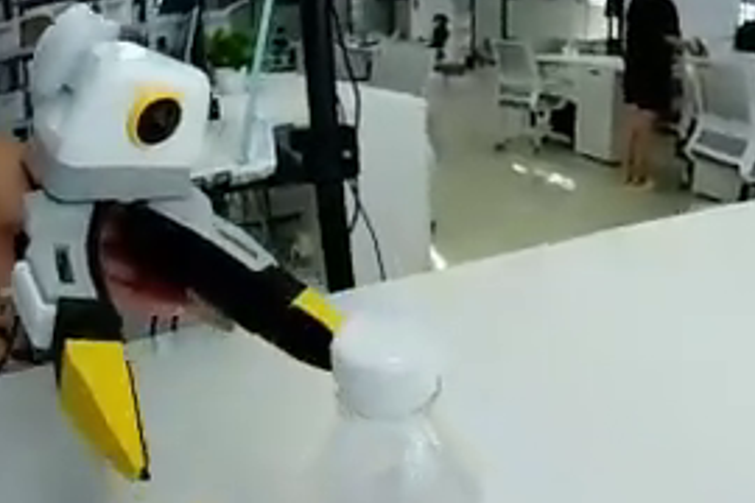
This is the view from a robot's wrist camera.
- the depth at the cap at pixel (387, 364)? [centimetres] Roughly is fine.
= 16
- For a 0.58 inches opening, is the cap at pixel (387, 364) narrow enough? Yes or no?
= no
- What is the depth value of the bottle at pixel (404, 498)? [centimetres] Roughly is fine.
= 17
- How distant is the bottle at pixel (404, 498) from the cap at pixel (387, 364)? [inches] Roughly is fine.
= 2
